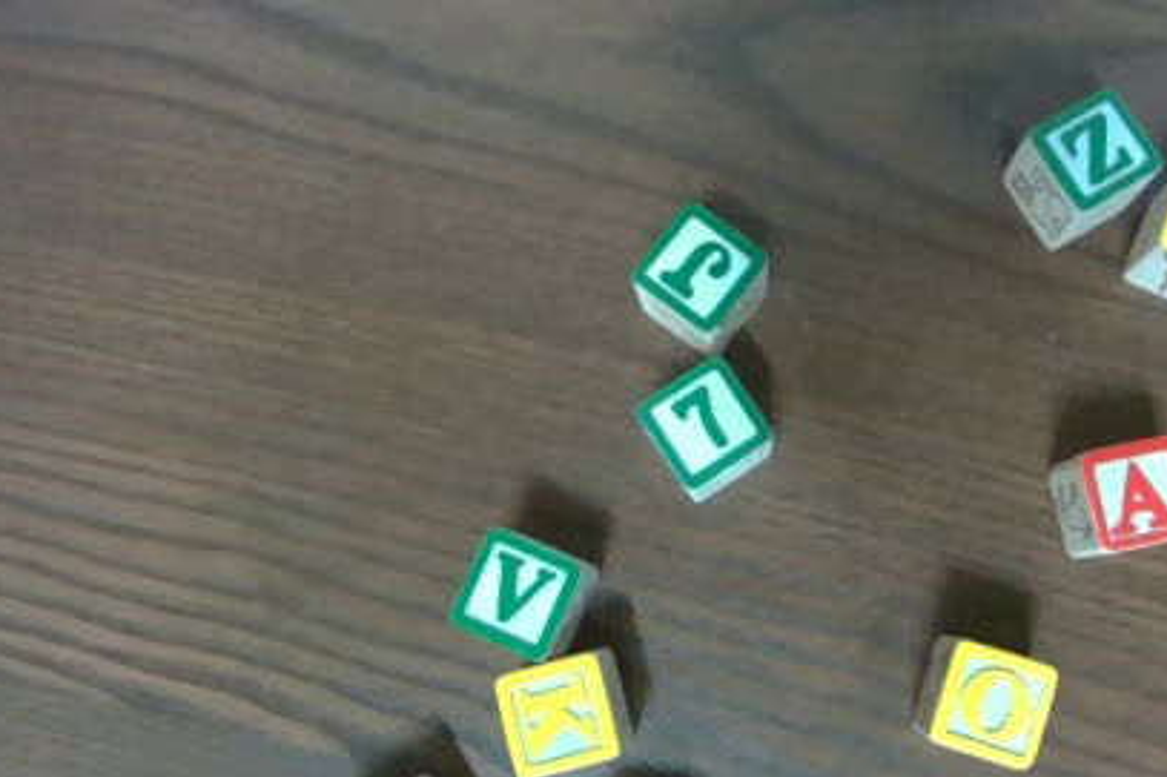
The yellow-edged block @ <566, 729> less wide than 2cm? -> Nope
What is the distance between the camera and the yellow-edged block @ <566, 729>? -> 26.0cm
